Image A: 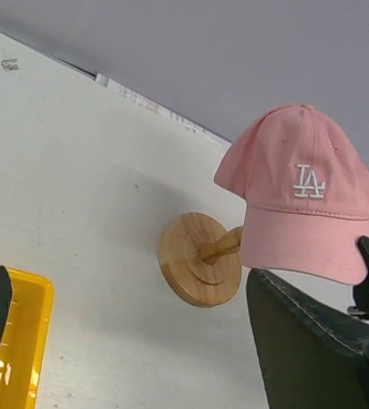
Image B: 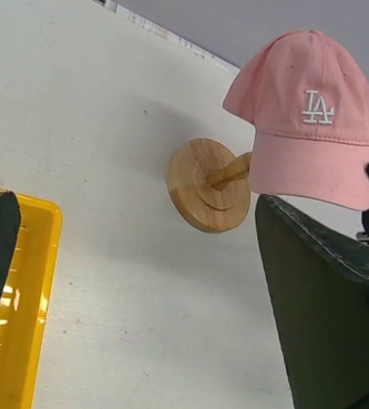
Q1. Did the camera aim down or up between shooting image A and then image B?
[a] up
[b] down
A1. b

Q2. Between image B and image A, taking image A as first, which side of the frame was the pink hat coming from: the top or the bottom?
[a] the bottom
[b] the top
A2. a

